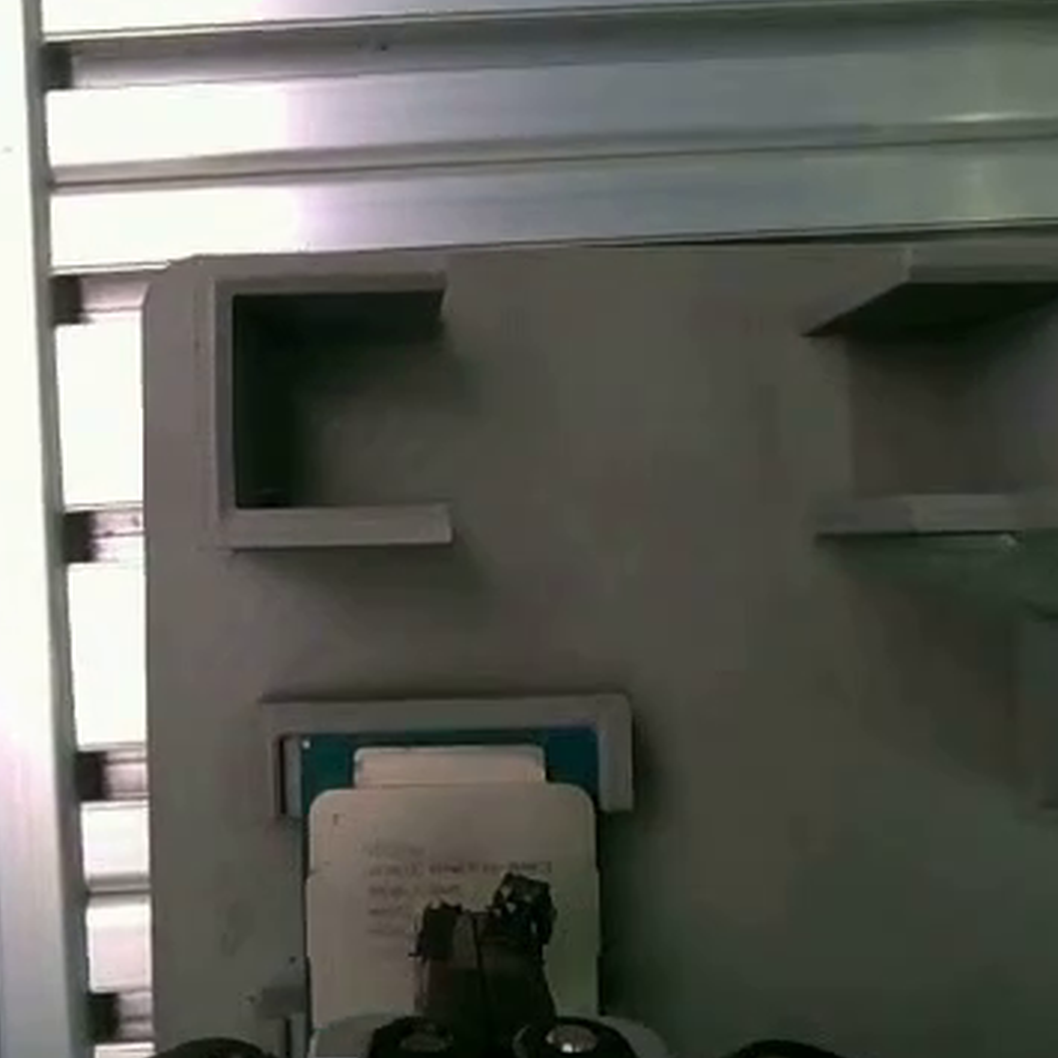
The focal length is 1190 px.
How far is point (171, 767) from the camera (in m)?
0.190
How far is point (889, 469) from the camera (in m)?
0.193
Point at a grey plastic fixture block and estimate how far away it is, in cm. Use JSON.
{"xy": [990, 377], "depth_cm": 18.5}
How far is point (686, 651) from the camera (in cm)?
19.2
